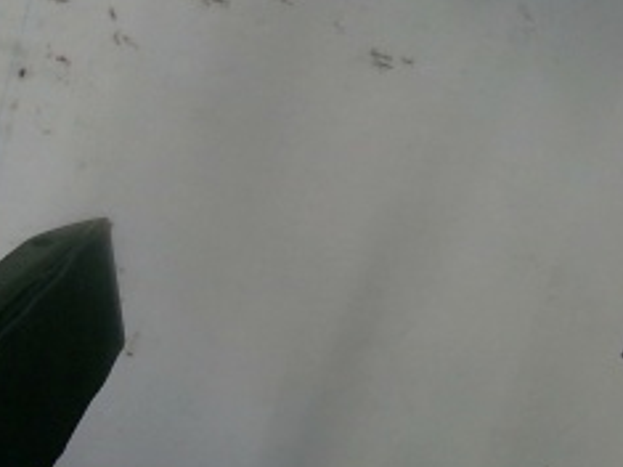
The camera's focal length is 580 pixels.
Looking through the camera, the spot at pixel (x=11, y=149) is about 8.8 inches away.
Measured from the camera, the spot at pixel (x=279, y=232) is 8.5 inches away.
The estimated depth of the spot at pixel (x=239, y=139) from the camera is 8.5 inches.
